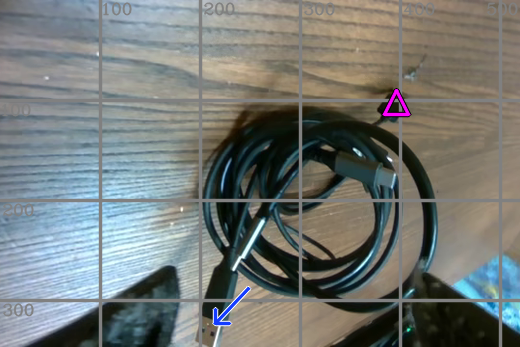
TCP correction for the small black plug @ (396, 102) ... 0.07 metres to the right, 0.02 metres up.
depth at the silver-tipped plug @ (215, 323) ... 0.15 metres.
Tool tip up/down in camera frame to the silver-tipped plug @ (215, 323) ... Down.
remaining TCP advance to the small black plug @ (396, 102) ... 0.15 metres.
